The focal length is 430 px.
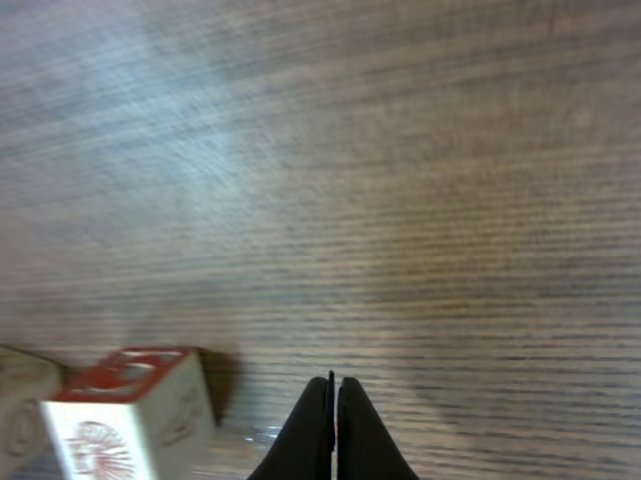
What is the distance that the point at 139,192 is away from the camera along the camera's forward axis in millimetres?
126

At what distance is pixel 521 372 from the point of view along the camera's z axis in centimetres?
10.7

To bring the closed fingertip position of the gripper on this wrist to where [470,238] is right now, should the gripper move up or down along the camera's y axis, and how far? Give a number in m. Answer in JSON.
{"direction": "up", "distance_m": 0.035}

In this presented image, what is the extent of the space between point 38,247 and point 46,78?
0.174ft

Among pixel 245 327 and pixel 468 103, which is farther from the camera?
pixel 245 327

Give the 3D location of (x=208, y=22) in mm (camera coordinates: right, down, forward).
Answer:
(-28, -54, 107)

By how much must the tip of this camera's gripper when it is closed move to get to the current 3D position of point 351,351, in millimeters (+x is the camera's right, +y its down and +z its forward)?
(6, -4, 24)

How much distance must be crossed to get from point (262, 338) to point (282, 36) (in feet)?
0.265

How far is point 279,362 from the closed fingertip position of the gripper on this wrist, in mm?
35

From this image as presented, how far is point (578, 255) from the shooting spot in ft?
0.317

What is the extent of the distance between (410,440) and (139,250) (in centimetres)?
9.6

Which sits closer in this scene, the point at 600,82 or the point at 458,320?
the point at 600,82

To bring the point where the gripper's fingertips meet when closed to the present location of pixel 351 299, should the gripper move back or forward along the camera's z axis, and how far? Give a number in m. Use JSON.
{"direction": "forward", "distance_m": 0.021}

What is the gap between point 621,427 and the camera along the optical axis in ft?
0.340

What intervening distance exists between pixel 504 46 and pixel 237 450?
0.449ft

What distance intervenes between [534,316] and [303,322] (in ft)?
0.195

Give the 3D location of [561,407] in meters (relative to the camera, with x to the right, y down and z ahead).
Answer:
(0.061, 0.042, 0.106)

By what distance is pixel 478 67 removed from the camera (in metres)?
0.093

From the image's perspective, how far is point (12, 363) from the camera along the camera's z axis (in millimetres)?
149

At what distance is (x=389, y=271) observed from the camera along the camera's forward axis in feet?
0.362

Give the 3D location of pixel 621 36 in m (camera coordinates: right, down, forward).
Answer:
(0.061, -0.041, 0.084)

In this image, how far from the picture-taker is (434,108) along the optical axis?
98 millimetres

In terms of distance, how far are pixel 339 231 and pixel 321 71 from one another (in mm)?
39

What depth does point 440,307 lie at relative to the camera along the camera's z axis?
4.29 inches

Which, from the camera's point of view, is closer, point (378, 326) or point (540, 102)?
point (540, 102)
